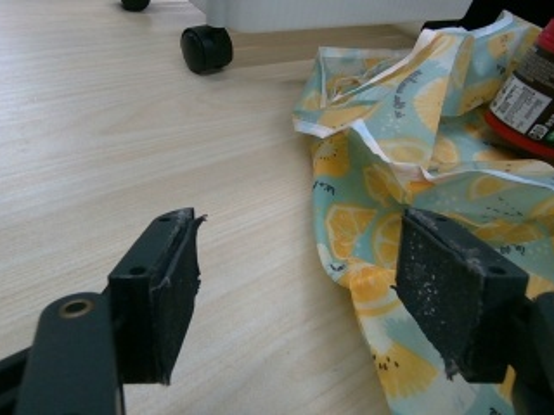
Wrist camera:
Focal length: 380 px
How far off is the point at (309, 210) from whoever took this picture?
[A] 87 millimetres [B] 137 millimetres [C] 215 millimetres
[C]
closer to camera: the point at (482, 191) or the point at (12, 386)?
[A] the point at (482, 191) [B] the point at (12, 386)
[B]
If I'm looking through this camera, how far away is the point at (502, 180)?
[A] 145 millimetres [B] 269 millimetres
[A]
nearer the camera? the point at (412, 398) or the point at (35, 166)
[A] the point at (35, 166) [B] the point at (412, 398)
[B]
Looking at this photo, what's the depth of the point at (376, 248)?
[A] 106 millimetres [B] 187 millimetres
[B]
